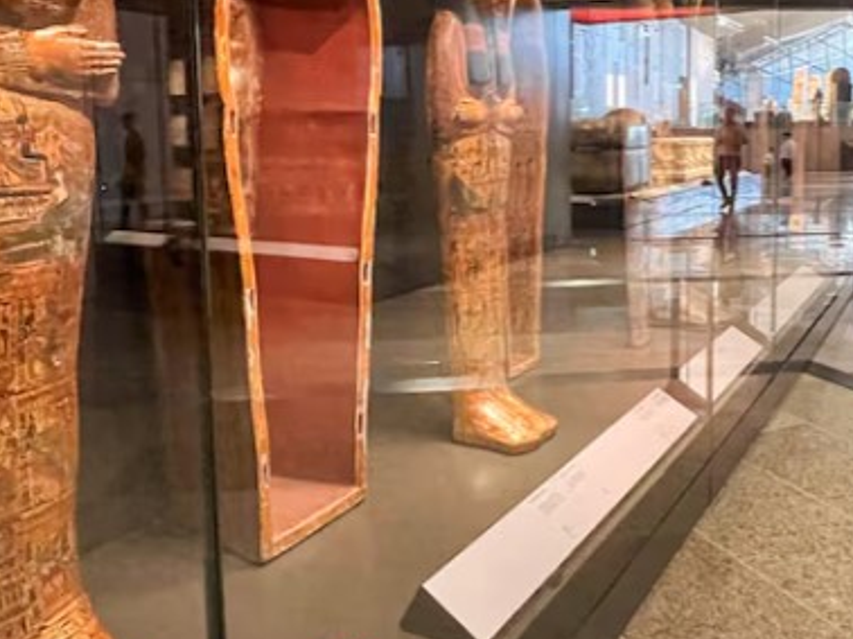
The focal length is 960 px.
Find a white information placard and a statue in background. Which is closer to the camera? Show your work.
White information placard: pixel (556, 520), depth ~ 262.1 cm
Statue in background: pixel (477, 197), depth ~ 331.9 cm
Depths: 262.1 < 331.9
Closer: white information placard
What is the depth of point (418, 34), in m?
3.277
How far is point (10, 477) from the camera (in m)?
1.664
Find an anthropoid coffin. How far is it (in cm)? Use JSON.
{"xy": [285, 163], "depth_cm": 289.3}
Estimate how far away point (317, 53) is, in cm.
285.8
